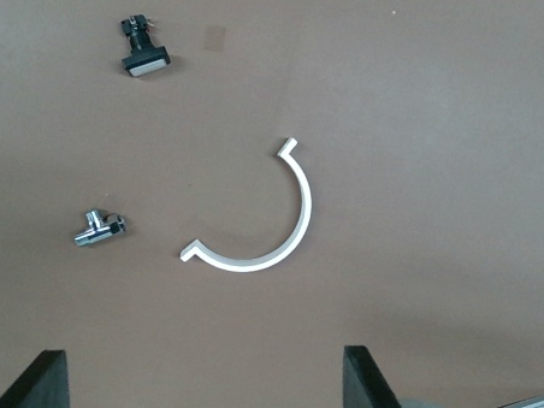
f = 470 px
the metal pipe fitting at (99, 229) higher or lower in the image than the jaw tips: higher
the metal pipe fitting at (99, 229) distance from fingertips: 41 centimeters
